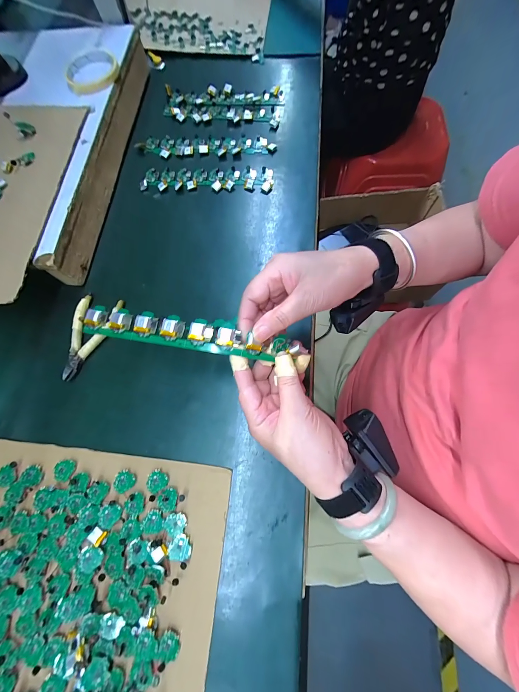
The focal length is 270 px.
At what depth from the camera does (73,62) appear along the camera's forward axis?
0.455m

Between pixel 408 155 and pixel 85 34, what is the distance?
31.69 inches

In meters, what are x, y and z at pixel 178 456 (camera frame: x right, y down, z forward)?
(-0.101, 0.137, 0.331)

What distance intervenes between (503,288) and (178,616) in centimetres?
45.5

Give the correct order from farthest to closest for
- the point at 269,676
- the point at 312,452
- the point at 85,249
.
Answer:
1. the point at 85,249
2. the point at 269,676
3. the point at 312,452

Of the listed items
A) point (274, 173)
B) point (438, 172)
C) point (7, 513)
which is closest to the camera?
point (7, 513)

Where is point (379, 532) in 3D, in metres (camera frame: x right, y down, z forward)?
(0.104, 0.162, 0.230)

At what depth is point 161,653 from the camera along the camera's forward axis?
0.266m

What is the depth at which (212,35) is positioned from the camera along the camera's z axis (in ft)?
1.879

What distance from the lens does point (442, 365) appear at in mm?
276

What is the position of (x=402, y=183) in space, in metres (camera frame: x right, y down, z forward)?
(0.444, -0.505, 0.822)

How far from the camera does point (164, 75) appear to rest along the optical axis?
57.4 centimetres

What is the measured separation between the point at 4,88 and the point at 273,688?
921mm

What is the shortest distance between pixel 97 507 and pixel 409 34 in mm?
995

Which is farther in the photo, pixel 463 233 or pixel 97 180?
pixel 97 180

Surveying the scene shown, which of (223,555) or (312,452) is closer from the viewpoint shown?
(312,452)

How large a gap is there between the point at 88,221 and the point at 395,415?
515 mm

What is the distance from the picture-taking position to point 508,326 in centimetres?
21.7

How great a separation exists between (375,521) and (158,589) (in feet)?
0.785

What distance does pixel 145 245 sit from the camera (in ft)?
1.391

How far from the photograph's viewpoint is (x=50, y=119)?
1.413 ft

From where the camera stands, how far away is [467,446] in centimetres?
23.6

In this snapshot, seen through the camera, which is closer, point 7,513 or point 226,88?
point 7,513
